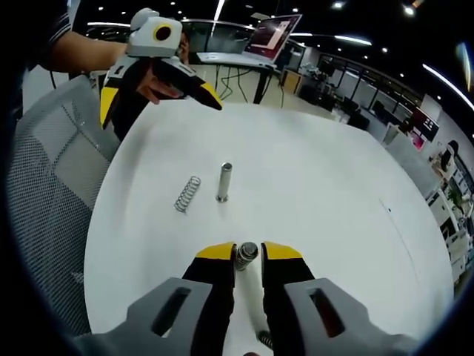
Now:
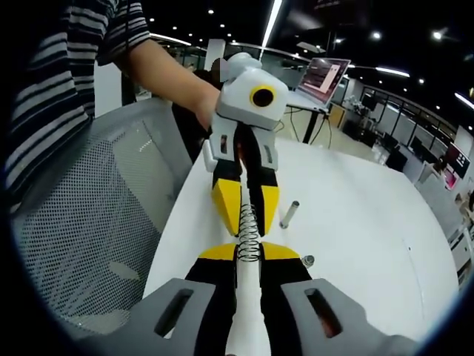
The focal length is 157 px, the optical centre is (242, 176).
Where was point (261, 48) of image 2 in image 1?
[213, 22]
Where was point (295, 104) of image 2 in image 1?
[238, 63]
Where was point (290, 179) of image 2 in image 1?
[232, 140]
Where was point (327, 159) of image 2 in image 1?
[279, 117]
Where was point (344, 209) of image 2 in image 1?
[304, 168]
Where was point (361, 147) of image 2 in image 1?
[319, 110]
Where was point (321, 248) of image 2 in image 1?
[278, 220]
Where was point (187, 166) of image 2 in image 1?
[115, 145]
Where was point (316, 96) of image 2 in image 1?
[263, 53]
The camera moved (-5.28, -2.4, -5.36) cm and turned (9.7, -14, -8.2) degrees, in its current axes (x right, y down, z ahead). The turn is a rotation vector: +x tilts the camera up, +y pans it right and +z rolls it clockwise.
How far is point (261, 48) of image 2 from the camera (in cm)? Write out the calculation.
Same point in image 1: (213, 22)
Lens distortion: too large to triangulate
Depth: about 389.2 cm
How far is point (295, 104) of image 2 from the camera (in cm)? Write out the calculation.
Same point in image 1: (238, 63)
Lens distortion: too large to triangulate
Depth: about 50.5 cm
